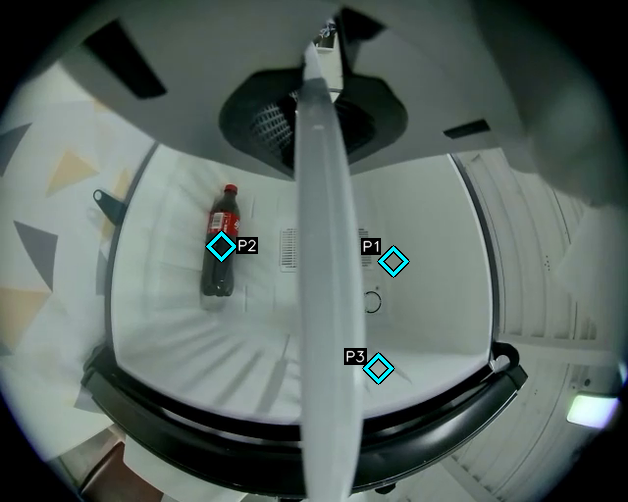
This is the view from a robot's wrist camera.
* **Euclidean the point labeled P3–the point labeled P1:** 21.1cm
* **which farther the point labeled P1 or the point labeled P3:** the point labeled P1
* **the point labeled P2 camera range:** 25.4cm
